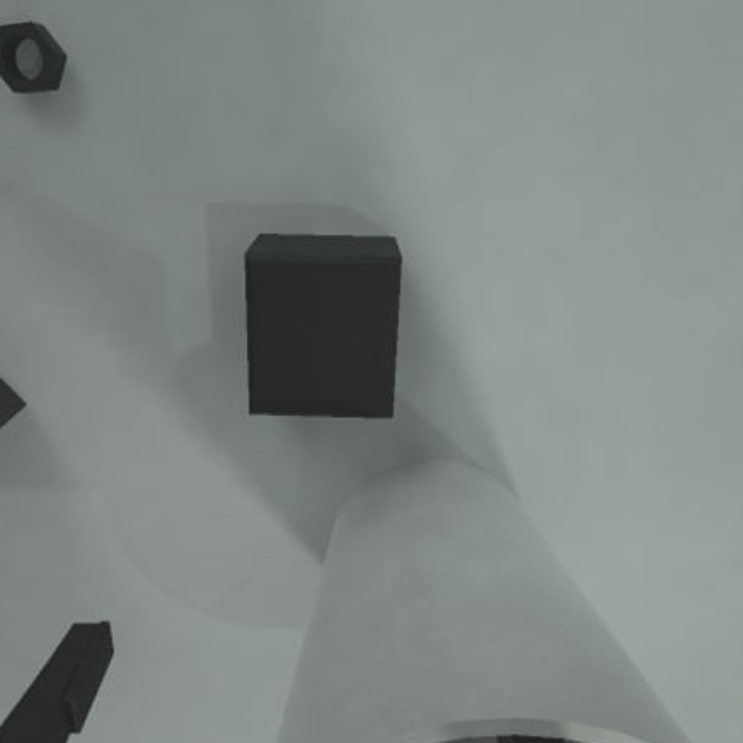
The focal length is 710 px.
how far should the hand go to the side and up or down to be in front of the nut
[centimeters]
6.2 cm to the left, then 10.3 cm up
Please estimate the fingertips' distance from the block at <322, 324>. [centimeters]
6.2 cm
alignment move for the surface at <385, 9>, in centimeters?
1.9 cm to the right, then 11.3 cm up
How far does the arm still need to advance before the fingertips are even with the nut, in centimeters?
5.8 cm
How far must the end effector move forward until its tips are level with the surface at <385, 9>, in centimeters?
6.1 cm
